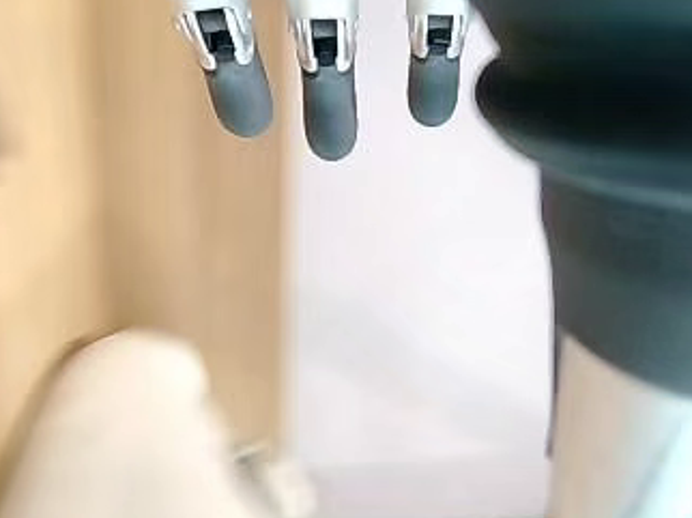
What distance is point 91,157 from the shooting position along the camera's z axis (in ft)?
0.627

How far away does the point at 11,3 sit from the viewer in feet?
0.488

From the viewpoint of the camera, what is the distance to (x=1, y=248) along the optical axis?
0.139m

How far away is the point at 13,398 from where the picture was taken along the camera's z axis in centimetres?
14.4

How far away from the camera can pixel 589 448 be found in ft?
0.224

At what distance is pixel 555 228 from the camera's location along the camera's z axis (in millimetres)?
61

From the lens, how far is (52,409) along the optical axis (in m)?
0.156

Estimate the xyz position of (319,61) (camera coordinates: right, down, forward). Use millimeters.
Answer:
(-6, -43, 140)

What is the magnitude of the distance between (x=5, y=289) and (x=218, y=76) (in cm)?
6.7

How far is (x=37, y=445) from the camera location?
0.479 feet

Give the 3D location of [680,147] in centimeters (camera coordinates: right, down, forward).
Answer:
(2.4, -0.8, 4.6)

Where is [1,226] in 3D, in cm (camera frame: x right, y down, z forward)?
(-7.3, -0.7, 13.9)

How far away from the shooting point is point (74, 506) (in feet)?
0.436

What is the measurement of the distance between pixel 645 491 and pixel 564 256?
2.7cm

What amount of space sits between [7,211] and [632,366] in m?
0.131
